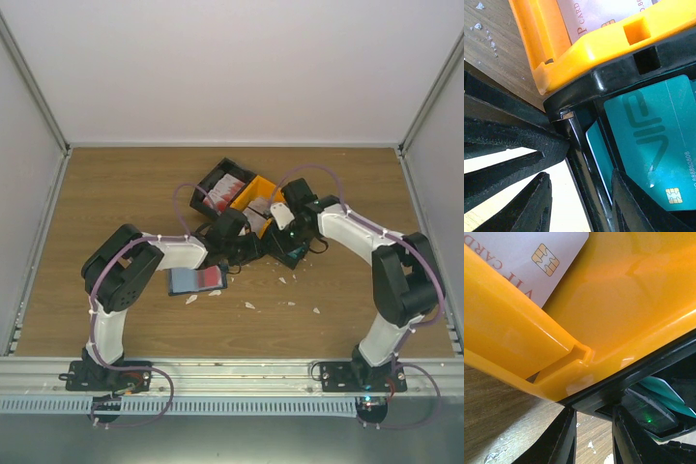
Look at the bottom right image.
1. Is the pale card @ x=525, y=256 at a distance of less than 40mm from the tips of the gripper fingers?
no
